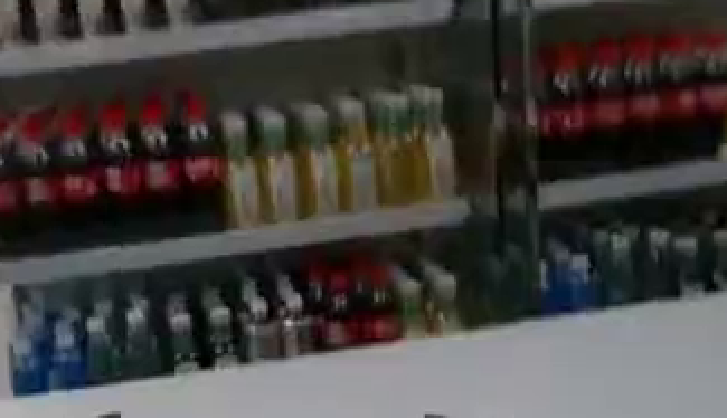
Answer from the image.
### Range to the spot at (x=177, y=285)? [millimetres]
1487 millimetres.

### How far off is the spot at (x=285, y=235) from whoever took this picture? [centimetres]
129.9 centimetres.

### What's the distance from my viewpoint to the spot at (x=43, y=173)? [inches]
47.5 inches.

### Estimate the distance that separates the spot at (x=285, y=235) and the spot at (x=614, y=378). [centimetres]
83.3 centimetres.

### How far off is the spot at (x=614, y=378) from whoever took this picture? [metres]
0.528 metres.

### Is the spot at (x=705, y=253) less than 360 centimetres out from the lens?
Yes.

